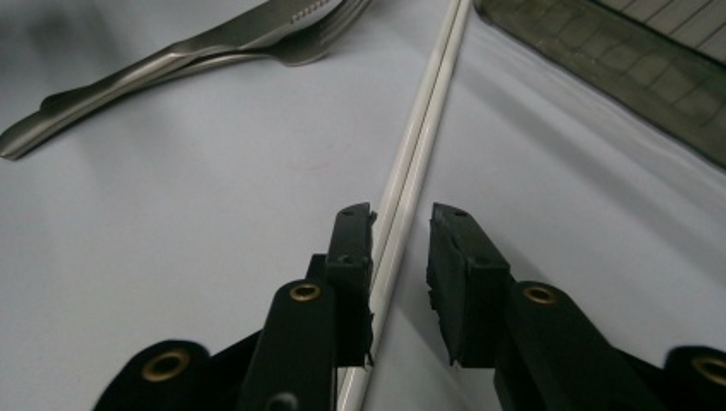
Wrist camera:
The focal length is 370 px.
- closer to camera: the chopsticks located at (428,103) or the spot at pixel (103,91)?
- The chopsticks located at (428,103).
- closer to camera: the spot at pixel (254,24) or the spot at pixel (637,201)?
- The spot at pixel (637,201).
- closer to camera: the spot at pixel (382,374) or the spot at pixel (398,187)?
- The spot at pixel (382,374).
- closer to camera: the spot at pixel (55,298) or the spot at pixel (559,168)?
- The spot at pixel (559,168).
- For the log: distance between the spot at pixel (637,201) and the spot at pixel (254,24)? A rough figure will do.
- 0.17 m.
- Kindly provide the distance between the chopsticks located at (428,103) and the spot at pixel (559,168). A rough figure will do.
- 0.06 m.
